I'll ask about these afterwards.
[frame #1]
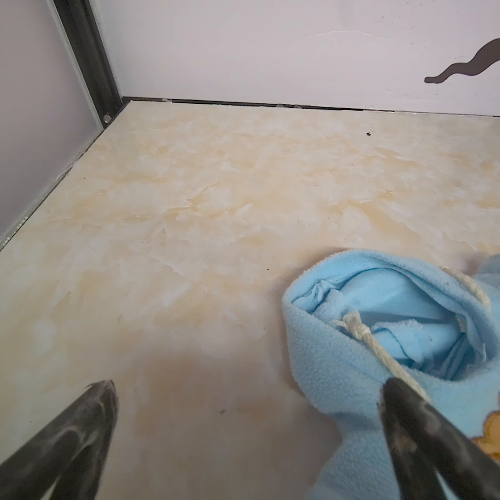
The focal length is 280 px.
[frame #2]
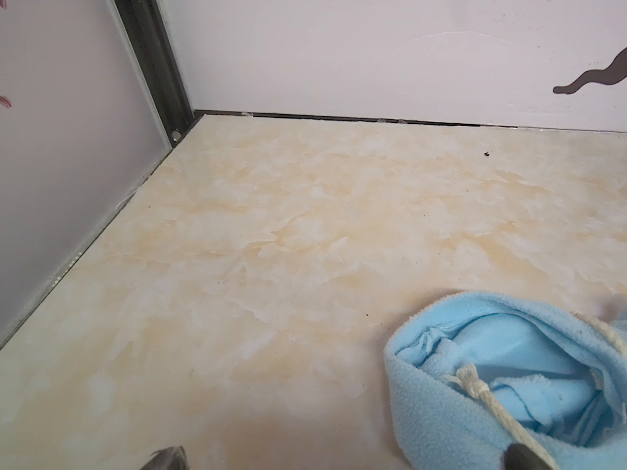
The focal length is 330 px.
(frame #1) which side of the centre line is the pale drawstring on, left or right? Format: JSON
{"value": "right"}

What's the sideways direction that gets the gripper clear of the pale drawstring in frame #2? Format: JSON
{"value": "left"}

